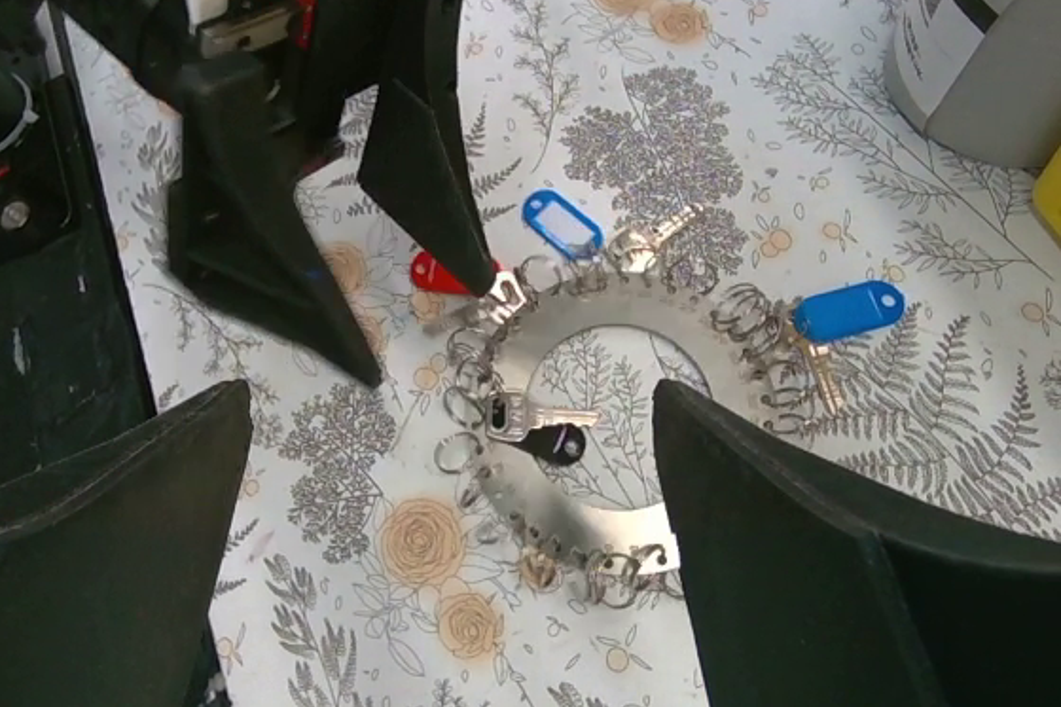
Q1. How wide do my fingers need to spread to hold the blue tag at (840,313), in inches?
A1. 0.9 inches.

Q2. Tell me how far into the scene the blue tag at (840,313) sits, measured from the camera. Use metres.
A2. 0.336 metres.

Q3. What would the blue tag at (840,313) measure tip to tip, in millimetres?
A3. 49 millimetres.

